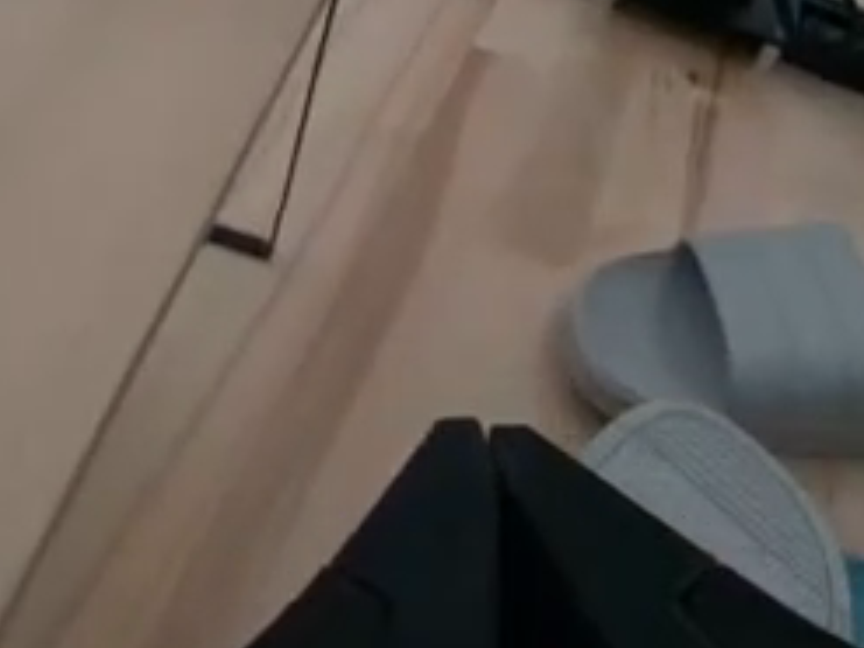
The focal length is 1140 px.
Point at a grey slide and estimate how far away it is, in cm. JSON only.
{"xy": [743, 320], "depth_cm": 46.4}
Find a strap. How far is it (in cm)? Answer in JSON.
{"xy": [813, 355], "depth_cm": 45.7}
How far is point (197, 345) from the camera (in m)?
0.455
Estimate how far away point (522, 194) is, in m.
0.569
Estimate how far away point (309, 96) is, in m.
0.575
